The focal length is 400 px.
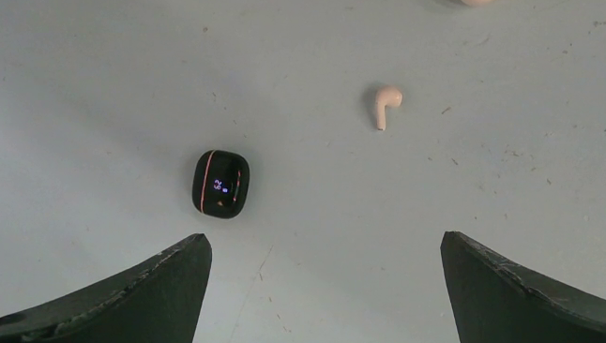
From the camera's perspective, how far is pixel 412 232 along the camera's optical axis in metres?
0.290

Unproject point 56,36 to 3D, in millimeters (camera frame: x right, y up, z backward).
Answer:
(-240, 132, -414)

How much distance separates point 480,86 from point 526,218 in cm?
9.7

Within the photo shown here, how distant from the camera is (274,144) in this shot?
0.330m

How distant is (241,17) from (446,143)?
0.644ft

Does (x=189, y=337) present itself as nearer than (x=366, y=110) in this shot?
Yes

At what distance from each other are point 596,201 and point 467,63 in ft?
0.415

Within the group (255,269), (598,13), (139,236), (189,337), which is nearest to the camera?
(189,337)

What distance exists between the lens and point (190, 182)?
0.355m

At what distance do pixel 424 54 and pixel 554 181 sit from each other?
0.126 m

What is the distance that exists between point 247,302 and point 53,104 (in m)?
0.275

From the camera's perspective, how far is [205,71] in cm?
35.4

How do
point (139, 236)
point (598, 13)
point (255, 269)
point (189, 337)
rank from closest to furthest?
point (189, 337)
point (598, 13)
point (255, 269)
point (139, 236)

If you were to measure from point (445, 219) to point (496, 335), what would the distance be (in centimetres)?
19.6

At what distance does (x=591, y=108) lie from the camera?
0.254m

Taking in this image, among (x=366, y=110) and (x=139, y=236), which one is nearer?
(x=366, y=110)

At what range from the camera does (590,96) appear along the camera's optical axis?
25.5cm

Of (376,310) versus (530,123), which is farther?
(376,310)

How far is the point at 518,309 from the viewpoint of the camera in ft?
0.276

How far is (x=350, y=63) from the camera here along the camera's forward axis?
1.020 feet

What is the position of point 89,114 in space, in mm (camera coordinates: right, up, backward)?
(-201, 53, -396)

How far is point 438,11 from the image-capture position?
0.951ft

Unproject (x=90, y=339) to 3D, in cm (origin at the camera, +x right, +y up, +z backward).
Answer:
(-4.0, -3.2, -7.8)
